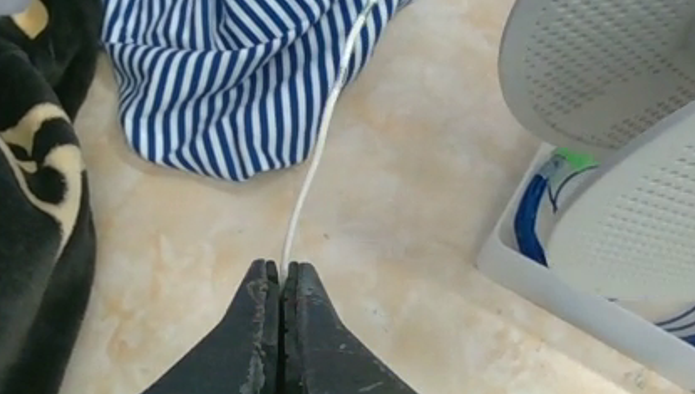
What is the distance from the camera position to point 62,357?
0.376 m

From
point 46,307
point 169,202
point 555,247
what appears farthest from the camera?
point 169,202

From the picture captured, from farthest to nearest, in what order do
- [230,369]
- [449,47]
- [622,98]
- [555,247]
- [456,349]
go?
1. [449,47]
2. [456,349]
3. [622,98]
4. [555,247]
5. [230,369]

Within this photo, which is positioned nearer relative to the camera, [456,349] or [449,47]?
[456,349]

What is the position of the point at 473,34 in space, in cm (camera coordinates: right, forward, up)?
(8.3, 49.4, 10.9)

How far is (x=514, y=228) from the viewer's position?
438 millimetres

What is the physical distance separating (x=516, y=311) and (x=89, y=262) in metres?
0.248

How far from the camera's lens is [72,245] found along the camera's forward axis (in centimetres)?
38.1

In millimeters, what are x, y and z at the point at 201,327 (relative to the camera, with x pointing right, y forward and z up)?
(-87, 423, -77)

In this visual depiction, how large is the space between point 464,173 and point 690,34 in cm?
23.3

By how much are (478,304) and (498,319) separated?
0.046 feet

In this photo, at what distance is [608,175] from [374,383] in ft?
0.362

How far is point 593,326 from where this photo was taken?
41.1cm

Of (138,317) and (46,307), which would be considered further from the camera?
(138,317)

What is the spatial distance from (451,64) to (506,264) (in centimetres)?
15.0

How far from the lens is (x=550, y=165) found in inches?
17.34

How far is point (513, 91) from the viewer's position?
0.817 ft

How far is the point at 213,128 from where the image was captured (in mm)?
436

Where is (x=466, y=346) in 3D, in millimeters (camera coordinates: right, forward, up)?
(67, 422, -85)

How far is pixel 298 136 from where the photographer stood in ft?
1.455

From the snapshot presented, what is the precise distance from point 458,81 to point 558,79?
0.239m

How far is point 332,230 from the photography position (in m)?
0.445

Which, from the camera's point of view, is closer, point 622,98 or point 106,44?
point 622,98
